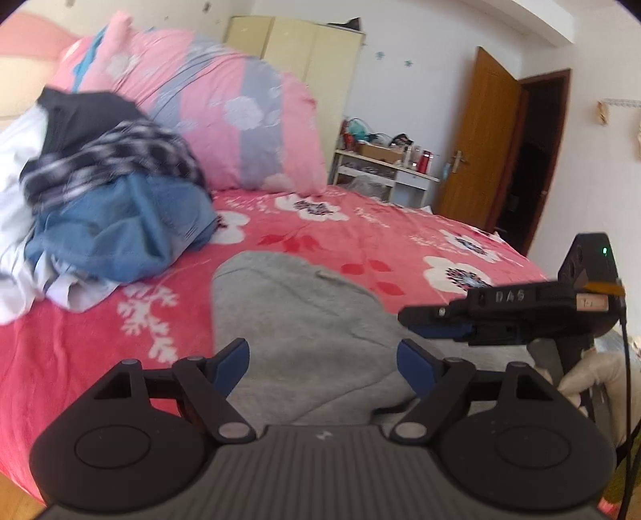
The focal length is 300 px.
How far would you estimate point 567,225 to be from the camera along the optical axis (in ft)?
5.287

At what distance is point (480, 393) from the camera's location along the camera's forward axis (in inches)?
3.29

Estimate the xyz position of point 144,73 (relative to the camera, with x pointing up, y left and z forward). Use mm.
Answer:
(528, 474, 552)

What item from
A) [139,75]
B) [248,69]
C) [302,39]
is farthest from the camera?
[302,39]

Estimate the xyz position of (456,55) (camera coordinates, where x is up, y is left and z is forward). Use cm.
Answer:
(213.4, -130.1, 213.0)

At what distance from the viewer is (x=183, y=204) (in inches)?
15.98

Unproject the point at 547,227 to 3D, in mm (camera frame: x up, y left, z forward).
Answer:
(350, -1750, 1828)

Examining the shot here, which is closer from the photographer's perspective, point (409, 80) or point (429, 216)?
point (429, 216)

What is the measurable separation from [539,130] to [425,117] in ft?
3.936

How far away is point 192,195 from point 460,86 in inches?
115.25

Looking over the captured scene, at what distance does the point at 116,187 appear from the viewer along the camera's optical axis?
28.7 cm

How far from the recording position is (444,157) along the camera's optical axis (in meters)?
2.436

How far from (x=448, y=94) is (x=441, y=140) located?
1.615 ft

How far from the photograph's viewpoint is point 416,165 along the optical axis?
7.433 feet

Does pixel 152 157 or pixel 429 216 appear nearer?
pixel 152 157

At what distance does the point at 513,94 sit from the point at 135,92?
3.118m

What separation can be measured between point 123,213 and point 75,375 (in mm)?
206

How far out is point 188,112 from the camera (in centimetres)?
65.1

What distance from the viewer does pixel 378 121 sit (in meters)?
2.400

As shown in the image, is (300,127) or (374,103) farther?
(374,103)

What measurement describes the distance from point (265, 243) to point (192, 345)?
0.321 meters

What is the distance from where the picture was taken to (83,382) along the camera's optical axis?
16.7cm

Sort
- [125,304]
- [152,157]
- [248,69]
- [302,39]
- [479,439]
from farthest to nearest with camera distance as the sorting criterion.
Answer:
[302,39] > [248,69] > [152,157] > [125,304] > [479,439]
